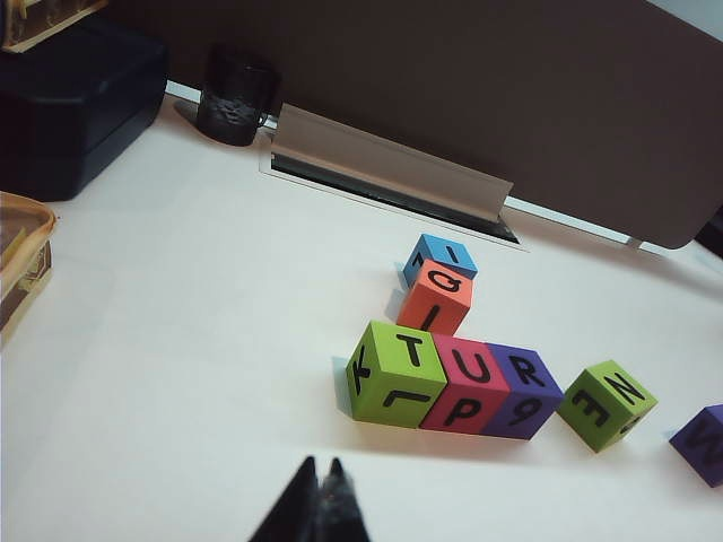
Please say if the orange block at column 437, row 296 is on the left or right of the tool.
Right
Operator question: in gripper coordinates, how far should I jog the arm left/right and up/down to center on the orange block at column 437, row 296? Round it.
Right: 6 cm / down: 16 cm
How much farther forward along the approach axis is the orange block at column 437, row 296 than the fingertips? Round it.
~32 cm
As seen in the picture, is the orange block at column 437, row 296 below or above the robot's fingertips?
Above
